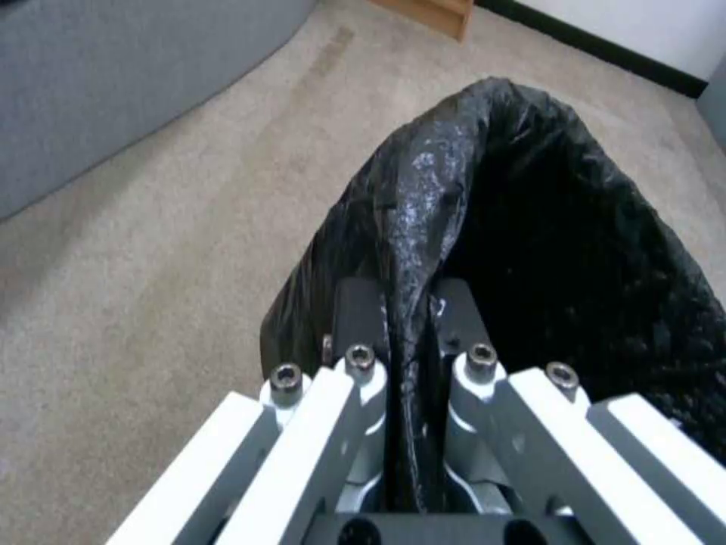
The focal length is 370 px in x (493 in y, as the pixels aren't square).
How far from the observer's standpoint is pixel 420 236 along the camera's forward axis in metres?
0.104

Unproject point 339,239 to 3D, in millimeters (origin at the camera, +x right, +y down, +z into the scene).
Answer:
(-9, -9, 132)

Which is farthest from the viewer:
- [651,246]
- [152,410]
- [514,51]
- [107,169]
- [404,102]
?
[514,51]

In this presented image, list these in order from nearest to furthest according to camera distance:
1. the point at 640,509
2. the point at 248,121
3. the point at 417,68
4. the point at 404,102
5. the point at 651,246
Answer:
the point at 640,509
the point at 651,246
the point at 248,121
the point at 404,102
the point at 417,68

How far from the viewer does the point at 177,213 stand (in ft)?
1.673

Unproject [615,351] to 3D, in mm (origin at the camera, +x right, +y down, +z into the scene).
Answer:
(147, 35, 215)

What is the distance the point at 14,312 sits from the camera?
1.272 ft

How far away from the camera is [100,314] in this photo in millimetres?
408

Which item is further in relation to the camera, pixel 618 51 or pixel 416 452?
pixel 618 51

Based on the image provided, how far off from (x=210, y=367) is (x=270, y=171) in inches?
11.01

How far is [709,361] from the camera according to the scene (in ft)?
0.631

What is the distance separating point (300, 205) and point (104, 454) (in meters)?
0.343

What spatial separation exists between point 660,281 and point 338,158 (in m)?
0.527

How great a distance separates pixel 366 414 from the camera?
7.9 cm

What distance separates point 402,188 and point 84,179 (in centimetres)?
56.5

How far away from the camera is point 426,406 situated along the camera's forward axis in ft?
0.296

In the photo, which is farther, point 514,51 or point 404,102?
point 514,51

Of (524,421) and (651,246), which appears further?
(651,246)

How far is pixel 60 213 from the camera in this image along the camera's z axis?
18.36 inches

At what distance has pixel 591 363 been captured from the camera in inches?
8.78

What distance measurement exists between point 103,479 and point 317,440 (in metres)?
0.369

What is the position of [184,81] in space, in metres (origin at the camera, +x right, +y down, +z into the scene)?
(-0.295, -0.234, 0.599)

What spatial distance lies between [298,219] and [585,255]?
41.8 cm
